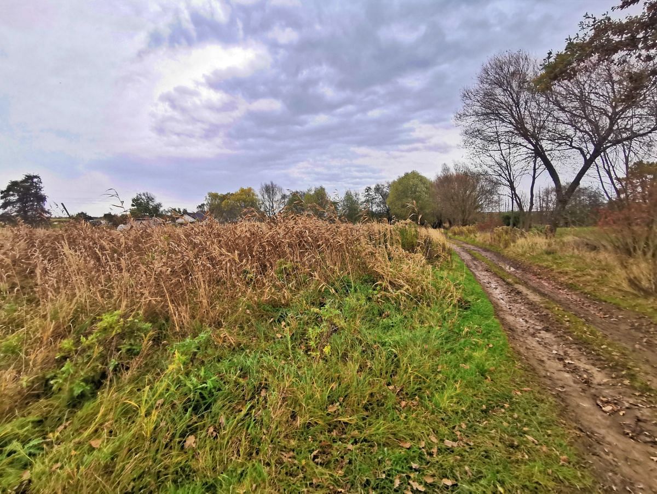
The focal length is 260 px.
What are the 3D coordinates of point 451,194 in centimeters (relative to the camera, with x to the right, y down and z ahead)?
(1843, -777, 3894)

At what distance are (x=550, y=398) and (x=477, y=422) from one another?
40.0 inches

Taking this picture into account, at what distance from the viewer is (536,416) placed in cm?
270

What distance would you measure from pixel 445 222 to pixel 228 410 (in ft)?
148

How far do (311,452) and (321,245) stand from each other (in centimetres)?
417

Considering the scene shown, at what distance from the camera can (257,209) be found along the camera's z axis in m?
6.84

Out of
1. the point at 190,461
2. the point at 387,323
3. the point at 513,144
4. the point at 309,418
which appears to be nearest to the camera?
the point at 190,461

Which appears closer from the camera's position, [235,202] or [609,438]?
[609,438]

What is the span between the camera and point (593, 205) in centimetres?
1095

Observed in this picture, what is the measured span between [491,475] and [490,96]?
21.5m

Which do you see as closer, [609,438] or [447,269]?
[609,438]

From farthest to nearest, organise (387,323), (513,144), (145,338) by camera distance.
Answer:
(513,144) → (387,323) → (145,338)

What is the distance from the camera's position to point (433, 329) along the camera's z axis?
14.0ft

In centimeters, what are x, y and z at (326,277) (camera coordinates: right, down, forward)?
(-5, 65, 563)

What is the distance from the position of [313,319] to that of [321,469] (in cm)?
227

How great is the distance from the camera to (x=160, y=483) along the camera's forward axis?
208 cm

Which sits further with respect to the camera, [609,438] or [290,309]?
[290,309]

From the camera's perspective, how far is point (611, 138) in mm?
13164

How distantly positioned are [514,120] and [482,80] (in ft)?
11.5

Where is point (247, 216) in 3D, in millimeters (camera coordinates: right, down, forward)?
(-2017, -752, 6512)

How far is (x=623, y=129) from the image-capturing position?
12594 millimetres

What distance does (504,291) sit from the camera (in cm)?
695

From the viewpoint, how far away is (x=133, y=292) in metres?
4.21
